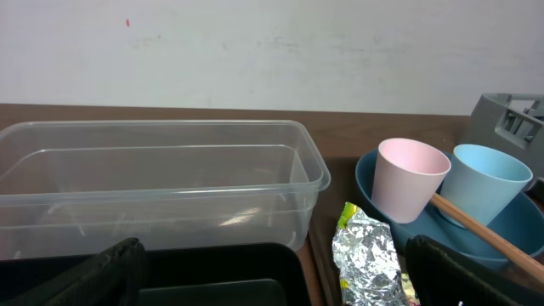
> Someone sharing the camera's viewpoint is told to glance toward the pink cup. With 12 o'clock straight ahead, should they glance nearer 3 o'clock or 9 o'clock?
3 o'clock
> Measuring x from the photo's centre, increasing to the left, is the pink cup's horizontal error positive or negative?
Negative
